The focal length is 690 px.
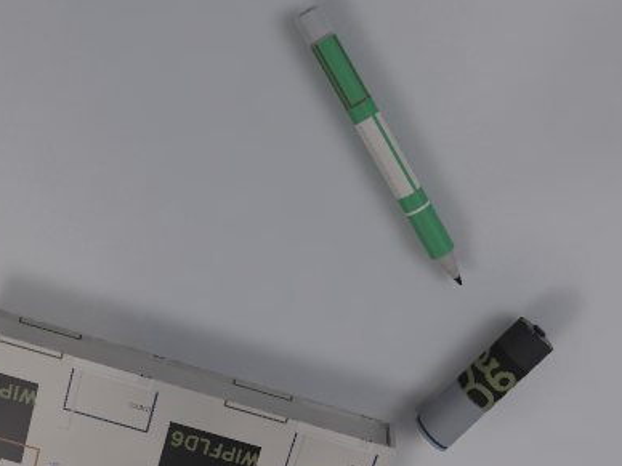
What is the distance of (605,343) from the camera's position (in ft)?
0.73

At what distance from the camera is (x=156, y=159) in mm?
218

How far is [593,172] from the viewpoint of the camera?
208mm

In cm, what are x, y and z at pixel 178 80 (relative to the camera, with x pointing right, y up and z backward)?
(-4.0, 4.6, -21.1)

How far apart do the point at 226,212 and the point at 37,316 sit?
7.4cm

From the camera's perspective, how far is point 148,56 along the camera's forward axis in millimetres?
210

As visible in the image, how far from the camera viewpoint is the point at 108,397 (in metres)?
0.22

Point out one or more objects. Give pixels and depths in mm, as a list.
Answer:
- battery (483,383): 215 mm
- pen (377,138): 202 mm

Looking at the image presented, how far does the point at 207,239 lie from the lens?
0.734 feet

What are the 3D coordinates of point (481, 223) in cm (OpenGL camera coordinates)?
(5.4, 0.3, -21.5)

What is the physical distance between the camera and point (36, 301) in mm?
234

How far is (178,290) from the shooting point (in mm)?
229
